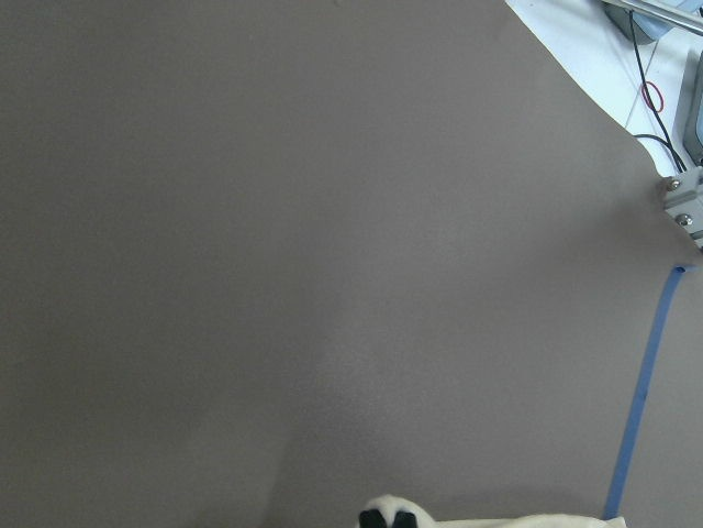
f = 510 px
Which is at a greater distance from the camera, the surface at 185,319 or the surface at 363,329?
The surface at 363,329
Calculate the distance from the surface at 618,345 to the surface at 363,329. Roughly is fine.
0.18 m
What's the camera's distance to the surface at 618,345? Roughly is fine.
0.31 m
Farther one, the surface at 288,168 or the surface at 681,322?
The surface at 681,322
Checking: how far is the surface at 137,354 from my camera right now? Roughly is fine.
0.18 m
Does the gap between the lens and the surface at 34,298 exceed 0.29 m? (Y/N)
N
